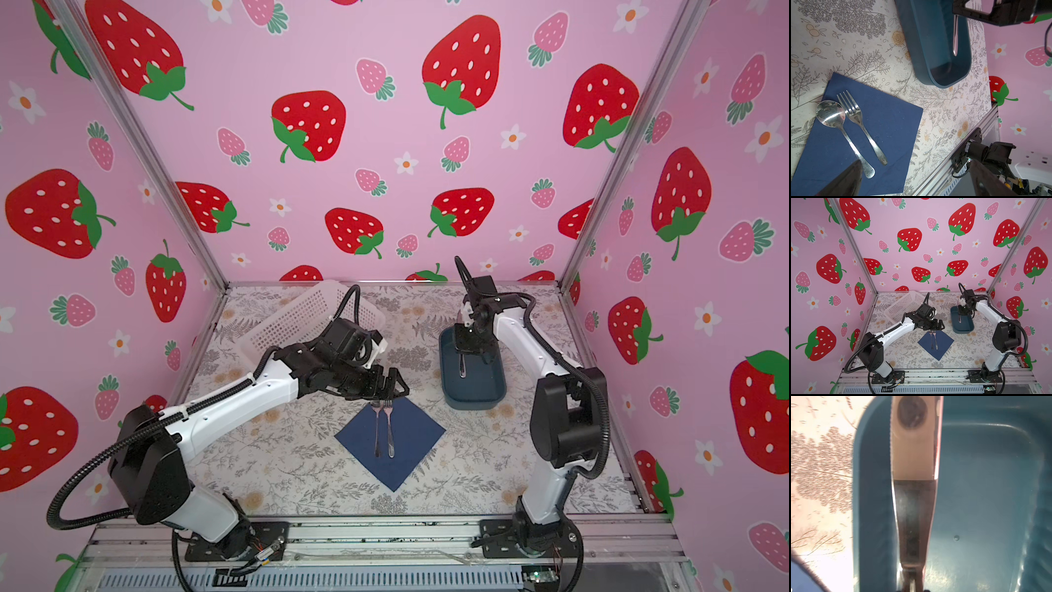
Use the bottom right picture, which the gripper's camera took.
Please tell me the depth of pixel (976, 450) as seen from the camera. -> 6.9 in
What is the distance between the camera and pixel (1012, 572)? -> 7.4 in
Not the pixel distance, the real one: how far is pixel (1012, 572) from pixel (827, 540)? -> 8.4 in
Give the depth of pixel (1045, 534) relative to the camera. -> 6.5 in
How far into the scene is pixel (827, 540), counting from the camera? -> 8.6 in
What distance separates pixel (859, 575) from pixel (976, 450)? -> 5.7 in
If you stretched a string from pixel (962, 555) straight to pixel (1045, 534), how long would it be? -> 3.0 in
